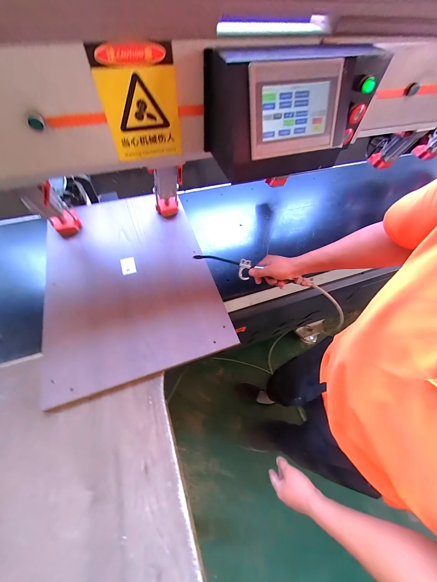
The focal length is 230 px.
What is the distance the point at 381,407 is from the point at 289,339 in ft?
4.125

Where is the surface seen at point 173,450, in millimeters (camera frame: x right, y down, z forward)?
(-97, 348, 490)

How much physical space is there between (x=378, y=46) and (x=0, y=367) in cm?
132.1

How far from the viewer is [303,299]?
95.1cm

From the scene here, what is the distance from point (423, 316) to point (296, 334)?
4.386 ft

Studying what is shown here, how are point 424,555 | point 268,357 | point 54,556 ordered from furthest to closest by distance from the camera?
point 268,357 → point 54,556 → point 424,555

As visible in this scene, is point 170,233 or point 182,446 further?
point 182,446

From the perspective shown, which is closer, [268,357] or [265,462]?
[265,462]

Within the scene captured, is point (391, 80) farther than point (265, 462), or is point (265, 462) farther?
point (265, 462)

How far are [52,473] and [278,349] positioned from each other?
1.289 metres

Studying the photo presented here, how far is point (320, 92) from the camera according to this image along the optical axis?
0.497m

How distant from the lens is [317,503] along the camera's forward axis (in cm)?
42.2

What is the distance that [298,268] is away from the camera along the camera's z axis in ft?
1.775

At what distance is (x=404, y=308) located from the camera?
263 millimetres

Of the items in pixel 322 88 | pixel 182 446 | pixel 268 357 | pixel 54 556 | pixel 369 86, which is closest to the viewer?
pixel 54 556

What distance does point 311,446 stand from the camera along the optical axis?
61.7 cm

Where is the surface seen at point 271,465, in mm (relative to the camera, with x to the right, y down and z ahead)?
(273, 898, 1154)

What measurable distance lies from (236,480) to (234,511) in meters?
0.114

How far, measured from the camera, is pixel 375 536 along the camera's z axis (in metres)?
0.335

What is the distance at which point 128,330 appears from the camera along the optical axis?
1.969 ft

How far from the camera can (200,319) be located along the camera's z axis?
2.095 ft

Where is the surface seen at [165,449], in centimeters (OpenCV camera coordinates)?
(-11.4, 34.3, 48.6)

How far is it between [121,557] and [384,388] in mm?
532
